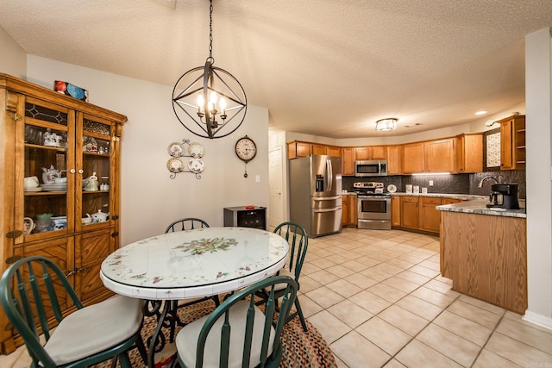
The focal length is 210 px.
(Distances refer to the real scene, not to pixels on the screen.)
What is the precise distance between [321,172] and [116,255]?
12.9ft

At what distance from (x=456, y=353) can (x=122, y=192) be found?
3.38m

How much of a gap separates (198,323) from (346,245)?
3.41 meters

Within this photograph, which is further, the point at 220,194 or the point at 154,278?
the point at 220,194

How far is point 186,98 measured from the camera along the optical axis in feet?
9.48

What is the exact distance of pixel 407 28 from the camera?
5.68ft

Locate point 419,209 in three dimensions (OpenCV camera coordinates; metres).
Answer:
(3.31, 0.60, 4.78)

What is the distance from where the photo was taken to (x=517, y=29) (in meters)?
1.74

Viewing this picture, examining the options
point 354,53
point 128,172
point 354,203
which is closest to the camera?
point 354,53

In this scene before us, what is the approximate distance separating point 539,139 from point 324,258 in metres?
2.63

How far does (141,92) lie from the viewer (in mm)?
2564

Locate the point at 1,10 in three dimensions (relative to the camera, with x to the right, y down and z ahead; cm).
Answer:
(-201, -127, 152)

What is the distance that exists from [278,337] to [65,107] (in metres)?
2.46

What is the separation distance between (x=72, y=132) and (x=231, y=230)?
1.68 meters

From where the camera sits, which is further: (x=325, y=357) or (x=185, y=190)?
(x=185, y=190)

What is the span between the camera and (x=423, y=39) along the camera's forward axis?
1855 mm

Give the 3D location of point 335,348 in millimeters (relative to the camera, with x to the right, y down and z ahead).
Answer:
(437, 1218, 1532)

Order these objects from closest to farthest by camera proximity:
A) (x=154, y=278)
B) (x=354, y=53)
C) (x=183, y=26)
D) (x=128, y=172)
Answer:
(x=154, y=278) < (x=183, y=26) < (x=354, y=53) < (x=128, y=172)

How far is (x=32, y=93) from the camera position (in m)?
1.60

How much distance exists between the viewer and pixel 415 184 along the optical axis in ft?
17.7

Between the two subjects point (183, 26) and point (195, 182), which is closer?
point (183, 26)

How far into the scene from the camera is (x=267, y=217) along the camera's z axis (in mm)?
3309

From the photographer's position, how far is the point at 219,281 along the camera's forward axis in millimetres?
1005
